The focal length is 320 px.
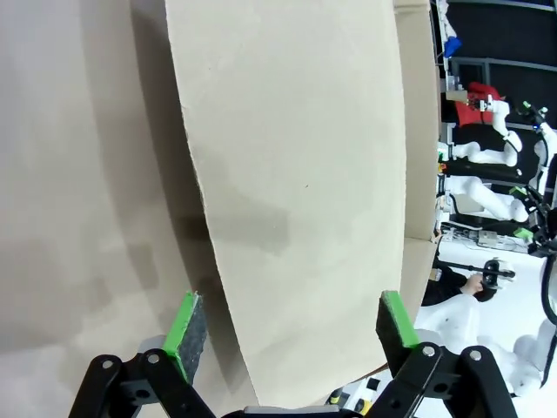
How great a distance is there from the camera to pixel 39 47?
8.9 centimetres

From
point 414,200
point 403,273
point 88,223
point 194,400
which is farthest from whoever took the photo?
point 414,200

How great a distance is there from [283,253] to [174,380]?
0.099m

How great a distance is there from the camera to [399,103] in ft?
0.562

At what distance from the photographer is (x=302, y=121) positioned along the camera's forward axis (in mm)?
151

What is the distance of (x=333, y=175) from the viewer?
0.168m

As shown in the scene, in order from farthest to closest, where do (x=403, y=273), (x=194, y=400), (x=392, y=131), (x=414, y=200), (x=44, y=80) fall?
(x=414, y=200)
(x=403, y=273)
(x=392, y=131)
(x=44, y=80)
(x=194, y=400)

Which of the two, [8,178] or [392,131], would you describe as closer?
[8,178]

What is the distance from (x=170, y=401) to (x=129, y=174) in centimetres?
10.6

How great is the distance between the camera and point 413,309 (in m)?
0.332

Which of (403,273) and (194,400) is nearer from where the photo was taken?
(194,400)

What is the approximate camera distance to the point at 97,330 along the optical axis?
0.427ft

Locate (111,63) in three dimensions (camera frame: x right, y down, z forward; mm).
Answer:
(-77, -70, 120)

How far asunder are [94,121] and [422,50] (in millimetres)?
405

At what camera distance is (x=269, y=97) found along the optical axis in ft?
0.462

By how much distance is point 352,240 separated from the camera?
187mm

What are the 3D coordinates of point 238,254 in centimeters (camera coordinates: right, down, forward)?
(-2.1, 2.1, 16.1)

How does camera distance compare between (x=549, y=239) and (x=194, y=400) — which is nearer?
(x=194, y=400)

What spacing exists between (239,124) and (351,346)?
0.179 m

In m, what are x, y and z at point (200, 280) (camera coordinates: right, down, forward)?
(-0.048, 0.042, 0.190)

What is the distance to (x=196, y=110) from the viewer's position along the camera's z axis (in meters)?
0.131

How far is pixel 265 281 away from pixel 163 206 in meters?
0.069
